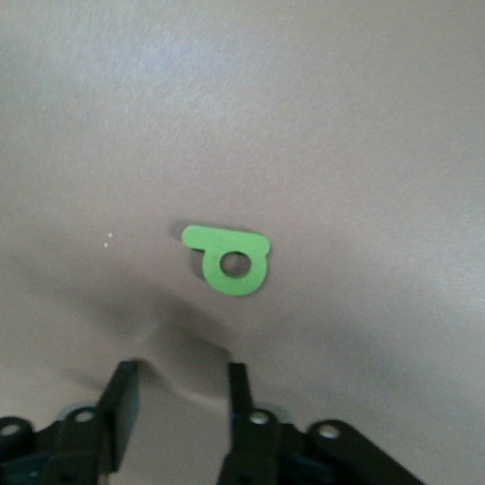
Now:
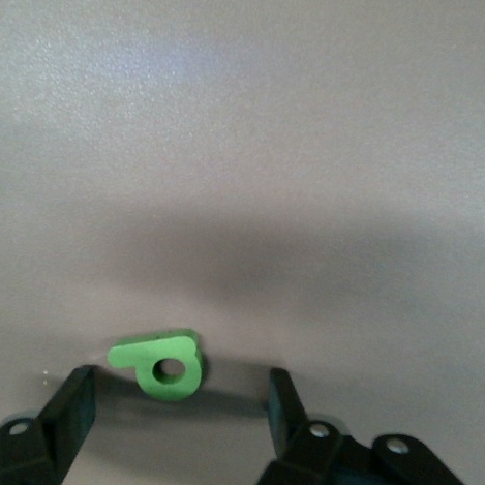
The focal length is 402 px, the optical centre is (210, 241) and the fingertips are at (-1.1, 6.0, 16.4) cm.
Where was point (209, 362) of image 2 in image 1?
[271, 270]
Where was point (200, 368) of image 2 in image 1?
[265, 270]
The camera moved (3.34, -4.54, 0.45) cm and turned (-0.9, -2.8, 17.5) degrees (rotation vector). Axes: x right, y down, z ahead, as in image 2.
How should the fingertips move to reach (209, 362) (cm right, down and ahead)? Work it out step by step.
Same point in image 1: (271, 270)
Lens distortion: small
Without the rotation = (271, 270) rotated by (0.9, 2.8, -17.5) degrees = (296, 241)
Parallax in y = 241 − 362 = -121 px
Pixels from centre = 241 − 241 = 0 px
Depth = (focal length × move down − pixels from centre × move ahead) / parallax = (402 × (-4.54) − 0 × 0.45) / (-121) = (-1825.08 − 0) / (-121) = -1825.08 / (-121) = 15.1 cm
Right of the camera = (x − centre x) × depth / focal length = (209 − 210) × 15.1 / 402 = 0.0 cm
Down from the camera = (y − centre y) × depth / focal length = (362 − 241) × 15.1 / 402 = 4.5 cm
From the fingertips = (right, down, depth) − fingertips = (0.0, 4.5, 15.1) − (-1.1, 6.0, 16.4) = (1.1, -1.5, -1.3) cm
Between the fingers? maybe
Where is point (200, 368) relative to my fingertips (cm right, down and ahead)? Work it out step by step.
Same point in image 1: (265, 270)
Lens distortion: small
Without the rotation = (265, 270) rotated by (0.9, 2.8, -17.5) degrees = (290, 243)
Parallax in y = 243 − 368 = -125 px
Pixels from centre = 243 − 241 = 2 px
Depth = (focal length × move down − pixels from centre × move ahead) / parallax = (402 × (-4.54) − 2 × 0.45) / (-125) = (-1825.08 − 0.9) / (-125) = -1825.98 / (-125) = 14.6 cm
Right of the camera = (x − centre x) × depth / focal length = (200 − 210) × 14.6 / 402 = -0.4 cm
Down from the camera = (y − centre y) × depth / focal length = (368 − 241) × 14.6 / 402 = 4.6 cm
From the fingertips = (right, down, depth) − fingertips = (-0.4, 4.6, 14.6) − (-1.1, 6.0, 16.4) = (0.7, -1.4, -1.8) cm
Between the fingers? maybe
